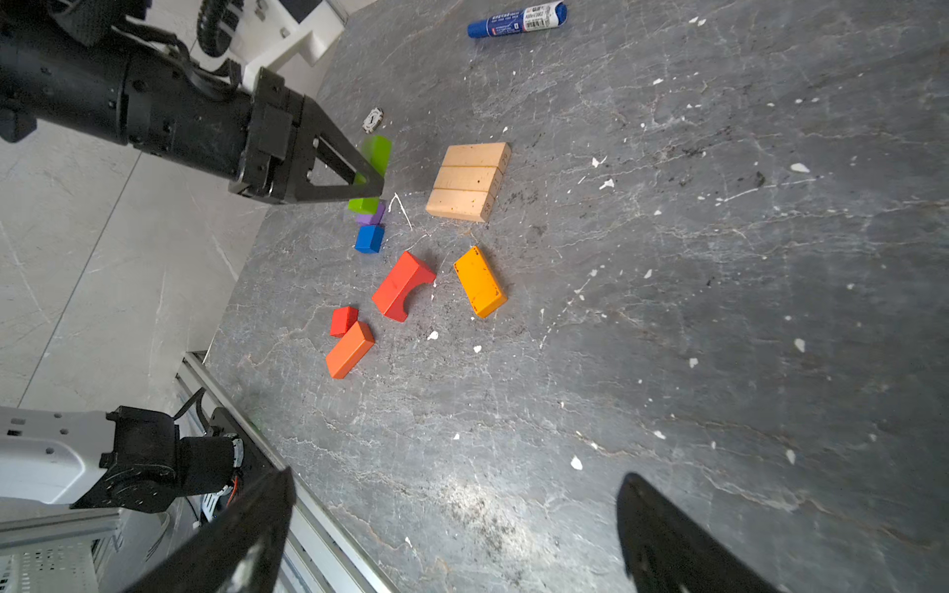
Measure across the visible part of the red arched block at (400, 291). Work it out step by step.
Actual size ≈ 6.5 cm
Opposite edges: (383, 316), (422, 261)
Apparent size = sqrt((422 - 383)^2 + (316 - 261)^2) = 67 px
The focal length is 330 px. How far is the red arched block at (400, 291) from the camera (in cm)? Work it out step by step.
Distance from the camera = focal length * actual size / apparent size = 330 * 6.5 / 67 = 32.0 cm
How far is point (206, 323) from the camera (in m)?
0.67
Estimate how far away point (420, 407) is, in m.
0.31
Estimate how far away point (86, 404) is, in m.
0.57
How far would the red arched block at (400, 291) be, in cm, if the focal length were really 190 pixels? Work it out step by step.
Distance from the camera = focal length * actual size / apparent size = 190 * 6.5 / 67 = 18.4 cm
